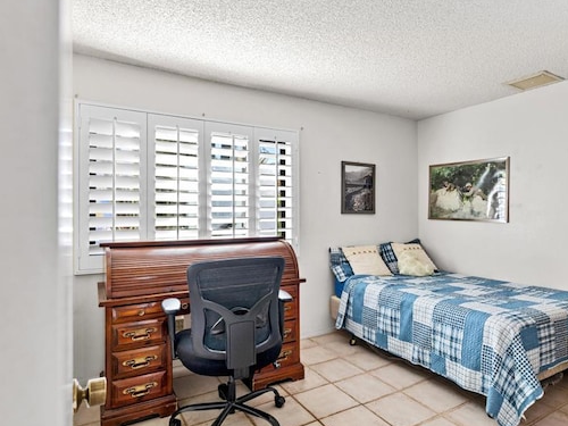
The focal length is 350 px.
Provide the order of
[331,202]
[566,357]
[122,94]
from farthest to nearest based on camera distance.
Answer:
[331,202] > [122,94] > [566,357]

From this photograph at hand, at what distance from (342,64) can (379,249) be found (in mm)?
2210

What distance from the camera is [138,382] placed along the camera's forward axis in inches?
92.2

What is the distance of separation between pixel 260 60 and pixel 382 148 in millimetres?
2092

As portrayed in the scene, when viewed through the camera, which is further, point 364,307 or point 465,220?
point 465,220

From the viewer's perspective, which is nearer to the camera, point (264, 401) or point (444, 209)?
point (264, 401)

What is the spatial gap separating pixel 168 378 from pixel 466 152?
12.4ft

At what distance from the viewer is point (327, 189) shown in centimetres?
395

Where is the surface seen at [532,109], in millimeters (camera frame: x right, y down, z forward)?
(2480, -1031, 3353)

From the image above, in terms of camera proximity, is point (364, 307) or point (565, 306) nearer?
point (565, 306)

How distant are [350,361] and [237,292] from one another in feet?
5.63

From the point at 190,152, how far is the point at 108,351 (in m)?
1.69

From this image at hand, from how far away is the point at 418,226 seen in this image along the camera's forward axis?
4.62 meters

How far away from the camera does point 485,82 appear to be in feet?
10.5

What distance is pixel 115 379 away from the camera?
2.28 meters

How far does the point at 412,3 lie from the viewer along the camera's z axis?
2.04 metres

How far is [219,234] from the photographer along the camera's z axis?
329cm

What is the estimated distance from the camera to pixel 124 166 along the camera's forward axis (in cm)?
291

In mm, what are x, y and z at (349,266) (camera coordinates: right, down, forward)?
(734, 594, 3853)

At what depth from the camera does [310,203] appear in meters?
3.84

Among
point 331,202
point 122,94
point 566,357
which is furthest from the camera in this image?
point 331,202

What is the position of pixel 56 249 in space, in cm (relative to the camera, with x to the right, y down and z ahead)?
(-20, 3, 32)

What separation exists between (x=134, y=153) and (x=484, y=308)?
117 inches
